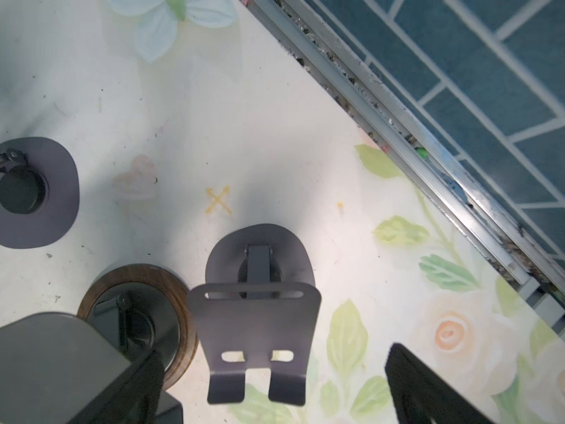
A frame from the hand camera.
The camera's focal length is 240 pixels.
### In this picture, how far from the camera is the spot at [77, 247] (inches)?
In camera coordinates, the spot at [77, 247] has a depth of 7.1in.

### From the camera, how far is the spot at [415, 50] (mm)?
From the viewpoint of this photo, the spot at [415, 50] is 199mm away.

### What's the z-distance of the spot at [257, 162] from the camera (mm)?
From the lens, the spot at [257, 162] is about 191mm away.

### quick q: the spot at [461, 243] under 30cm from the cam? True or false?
true

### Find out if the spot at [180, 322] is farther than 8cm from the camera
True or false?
true

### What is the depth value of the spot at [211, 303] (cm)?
The range from the camera to the spot at [211, 303] is 10.2cm.

